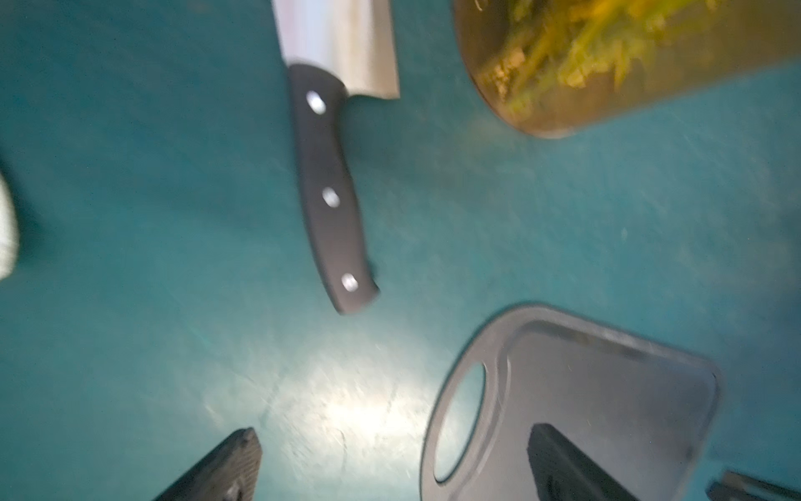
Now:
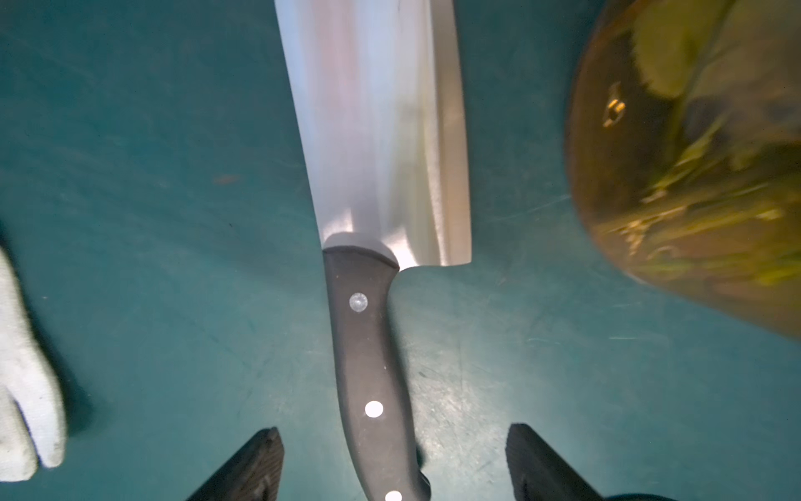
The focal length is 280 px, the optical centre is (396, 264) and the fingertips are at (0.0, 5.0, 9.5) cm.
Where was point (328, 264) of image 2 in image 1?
[291, 76]
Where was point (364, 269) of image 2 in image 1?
[317, 76]
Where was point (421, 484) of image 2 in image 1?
[372, 284]
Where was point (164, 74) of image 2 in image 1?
out of view
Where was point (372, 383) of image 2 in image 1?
[328, 173]
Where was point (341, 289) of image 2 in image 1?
[299, 90]
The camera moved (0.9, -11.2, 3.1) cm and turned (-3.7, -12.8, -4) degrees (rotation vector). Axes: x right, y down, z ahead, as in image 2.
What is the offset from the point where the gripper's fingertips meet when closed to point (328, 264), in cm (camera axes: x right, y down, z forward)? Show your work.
In image 1: (291, 76)
Lens distortion: small, but non-square pixels can throw off triangulation
Depth ≈ 12.7 cm
Right of the camera = (x − centre x) × depth ÷ focal length = (328 − 396) × 12.7 ÷ 280 = -3.1 cm
Down from the camera = (y − centre y) × depth ÷ focal length = (264 − 264) × 12.7 ÷ 280 = 0.0 cm
Offset = (right, down, depth) − fingertips = (-3.1, 0.0, 12.7) − (0.0, 5.0, 9.5) = (-3.1, -5.0, 3.2) cm
Between the fingers? no
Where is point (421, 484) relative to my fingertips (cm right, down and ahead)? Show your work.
In image 1: (372, 284)
Lens distortion: small
Corrected for the turn = (372, 284) rotated by (3.7, 12.8, 4) degrees = (434, 266)
Parallax in y = 266 − 484 = -218 px
Pixels from centre = 266 − 264 = 2 px
Depth = (focal length × move down − pixels from centre × move ahead) ÷ parallax = (280 × (-11.2) − 2 × 3.1) ÷ (-218) = (-3136 − 6.2) ÷ (-218) = -3142.2 ÷ (-218) = 14.4 cm
Right of the camera ≈ 1.3 cm
Down from the camera ≈ 10.5 cm
Offset = (right, down, depth) − fingertips = (1.3, 10.5, 14.4) − (0.0, 5.0, 9.5) = (1.3, 5.5, 4.9) cm
Between the fingers? no
